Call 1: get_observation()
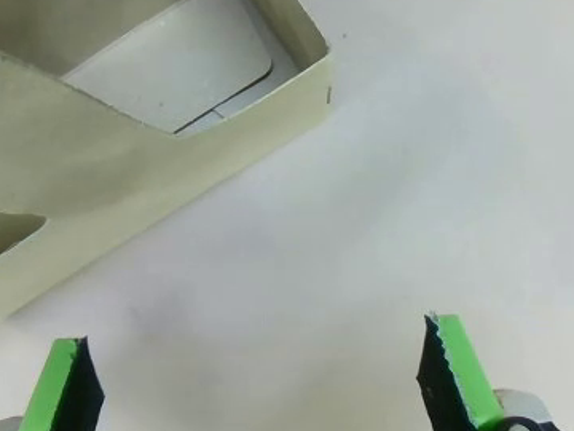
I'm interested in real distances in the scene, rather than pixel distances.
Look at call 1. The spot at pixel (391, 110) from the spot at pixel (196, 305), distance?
That's roughly 11.6 cm.
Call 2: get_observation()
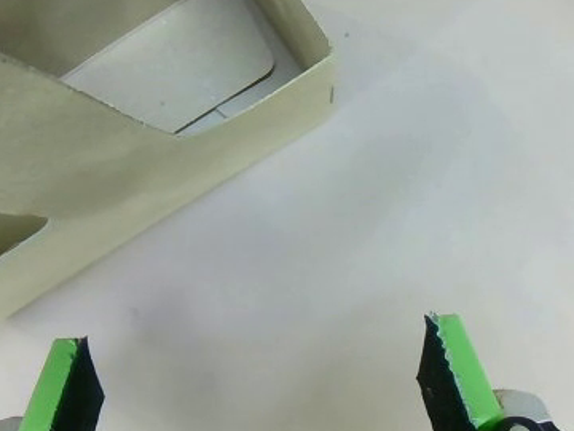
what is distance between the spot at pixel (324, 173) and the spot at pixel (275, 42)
I'd say 6.0 cm.
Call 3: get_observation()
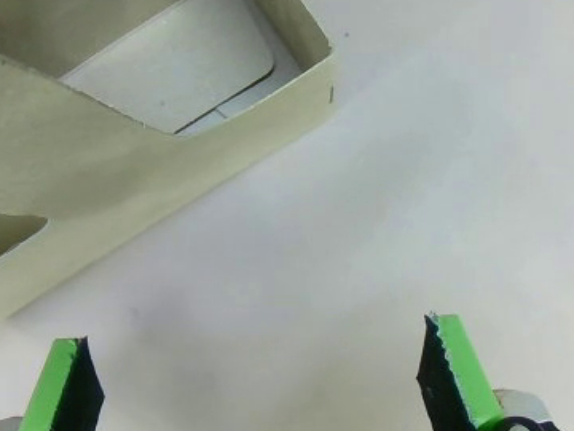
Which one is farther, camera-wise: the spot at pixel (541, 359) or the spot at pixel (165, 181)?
The spot at pixel (541, 359) is further away.
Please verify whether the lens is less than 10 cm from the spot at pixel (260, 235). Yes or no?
No
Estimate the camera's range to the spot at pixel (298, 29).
Approximately 20.2 cm.
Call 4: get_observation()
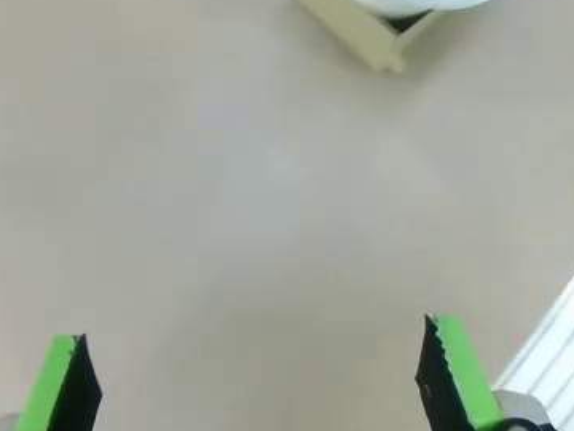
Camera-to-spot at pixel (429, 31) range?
39.7 cm, roughly.
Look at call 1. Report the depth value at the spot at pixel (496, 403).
That's 10.6 cm.
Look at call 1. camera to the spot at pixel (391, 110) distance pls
The camera is 23.8 cm from the spot at pixel (391, 110).
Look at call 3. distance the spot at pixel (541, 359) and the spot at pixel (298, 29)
Just about 16.9 cm.
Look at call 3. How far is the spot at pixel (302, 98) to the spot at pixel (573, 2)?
Around 14.7 cm, point to point.
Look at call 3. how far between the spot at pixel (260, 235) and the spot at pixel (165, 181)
Close to 5.9 cm.
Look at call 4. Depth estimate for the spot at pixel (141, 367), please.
Somewhere near 40.0 cm.
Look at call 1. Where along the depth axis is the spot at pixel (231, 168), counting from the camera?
Roughly 23.0 cm from the viewpoint.
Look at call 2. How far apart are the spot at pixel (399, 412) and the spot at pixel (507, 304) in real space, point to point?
Around 6.4 cm.
